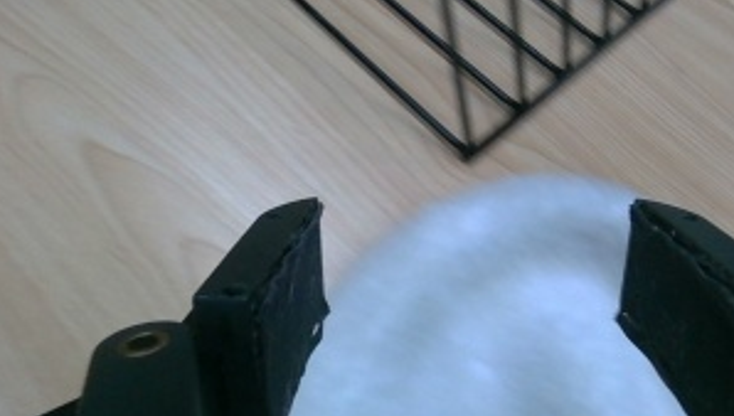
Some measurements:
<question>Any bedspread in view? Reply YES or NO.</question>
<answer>NO</answer>
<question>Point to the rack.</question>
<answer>(x=498, y=18)</answer>
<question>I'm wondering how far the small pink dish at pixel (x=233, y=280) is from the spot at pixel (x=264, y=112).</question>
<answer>no small pink dish in view</answer>
